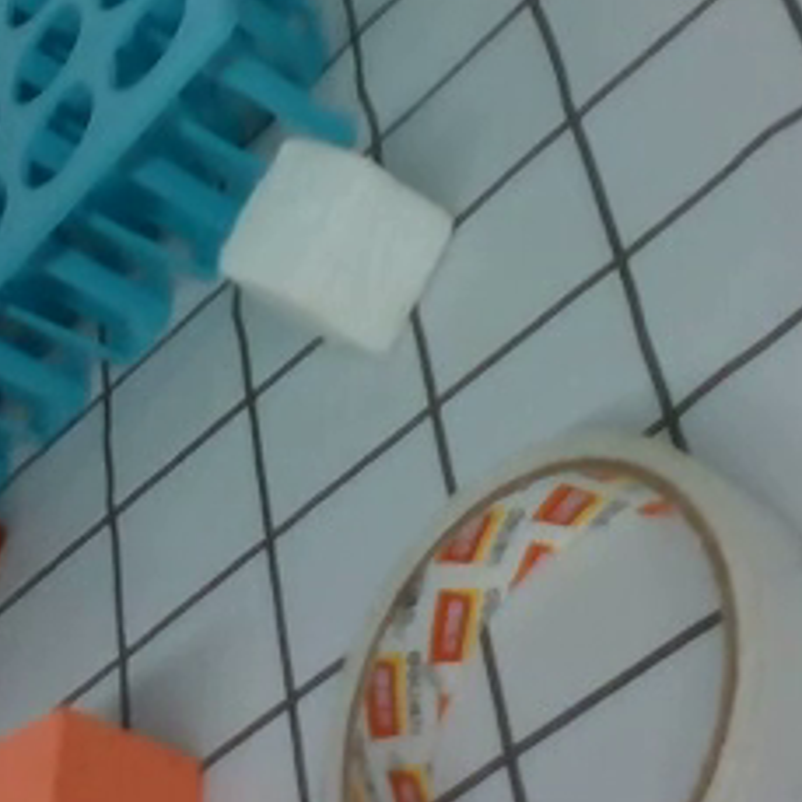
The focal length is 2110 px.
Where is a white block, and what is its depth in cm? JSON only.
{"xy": [334, 243], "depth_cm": 38.1}
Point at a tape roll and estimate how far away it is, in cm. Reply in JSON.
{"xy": [590, 499], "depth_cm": 31.9}
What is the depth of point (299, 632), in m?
0.372
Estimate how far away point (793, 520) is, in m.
0.298
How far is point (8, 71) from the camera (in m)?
0.459
